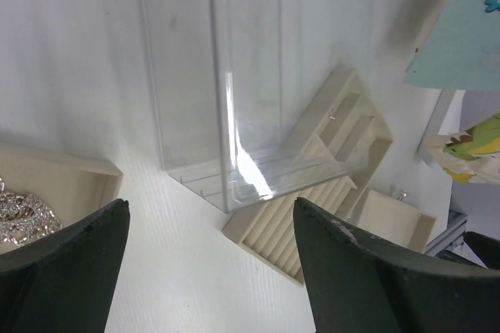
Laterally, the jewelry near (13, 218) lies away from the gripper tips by 14.0 cm to the left.
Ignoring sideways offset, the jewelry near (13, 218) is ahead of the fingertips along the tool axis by 2.7 cm.
